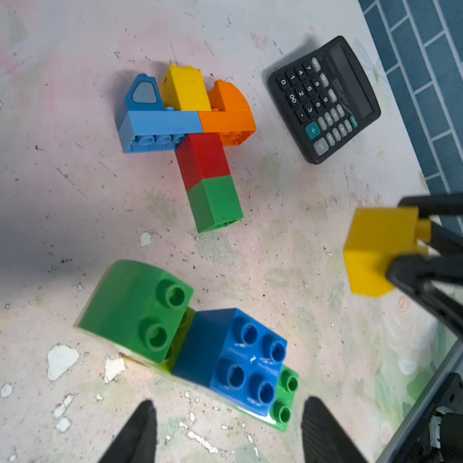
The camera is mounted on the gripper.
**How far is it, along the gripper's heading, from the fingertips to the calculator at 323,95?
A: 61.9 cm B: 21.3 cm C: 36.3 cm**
C

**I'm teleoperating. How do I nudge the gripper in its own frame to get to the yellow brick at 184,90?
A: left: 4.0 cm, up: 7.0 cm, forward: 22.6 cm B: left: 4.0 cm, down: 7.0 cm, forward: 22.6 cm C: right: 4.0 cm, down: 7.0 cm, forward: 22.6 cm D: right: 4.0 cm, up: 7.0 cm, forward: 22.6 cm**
A

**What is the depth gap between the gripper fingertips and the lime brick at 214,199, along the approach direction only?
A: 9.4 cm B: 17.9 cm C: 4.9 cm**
B

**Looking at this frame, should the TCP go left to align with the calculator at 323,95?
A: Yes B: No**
B

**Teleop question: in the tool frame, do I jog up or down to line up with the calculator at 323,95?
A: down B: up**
B

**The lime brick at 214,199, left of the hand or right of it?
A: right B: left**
B

